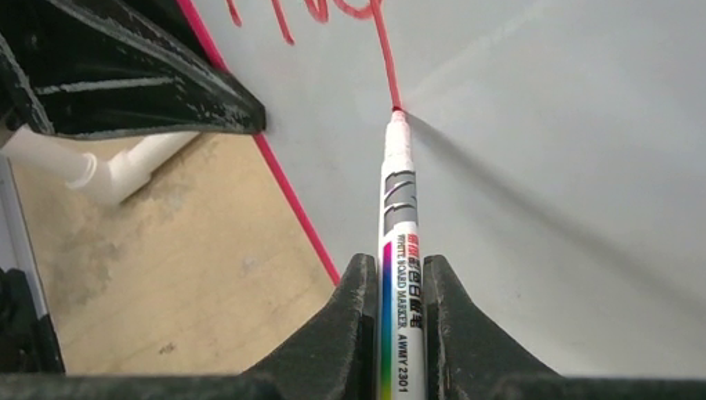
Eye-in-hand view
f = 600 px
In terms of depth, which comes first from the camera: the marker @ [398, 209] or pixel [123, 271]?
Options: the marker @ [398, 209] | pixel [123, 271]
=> the marker @ [398, 209]
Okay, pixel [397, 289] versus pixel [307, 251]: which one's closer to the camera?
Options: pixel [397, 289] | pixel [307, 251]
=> pixel [397, 289]
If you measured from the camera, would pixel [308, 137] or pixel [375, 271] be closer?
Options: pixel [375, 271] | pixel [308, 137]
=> pixel [375, 271]
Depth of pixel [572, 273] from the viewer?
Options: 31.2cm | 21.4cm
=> 21.4cm
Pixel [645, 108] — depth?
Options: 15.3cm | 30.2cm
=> 15.3cm
